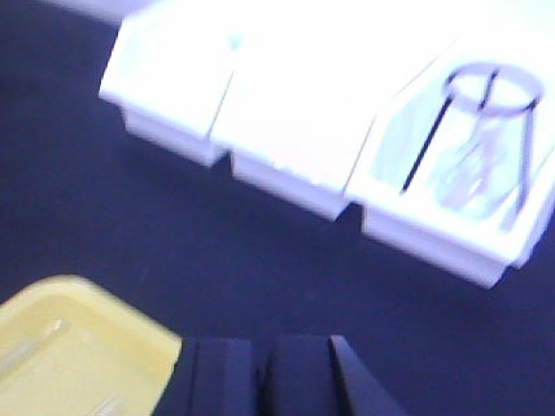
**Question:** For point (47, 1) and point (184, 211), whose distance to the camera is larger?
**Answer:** point (47, 1)

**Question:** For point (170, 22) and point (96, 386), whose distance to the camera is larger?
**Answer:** point (170, 22)

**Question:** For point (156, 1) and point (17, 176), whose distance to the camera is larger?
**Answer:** point (156, 1)

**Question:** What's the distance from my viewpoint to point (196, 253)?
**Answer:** 590 mm

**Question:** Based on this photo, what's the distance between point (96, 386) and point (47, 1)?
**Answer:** 758 mm

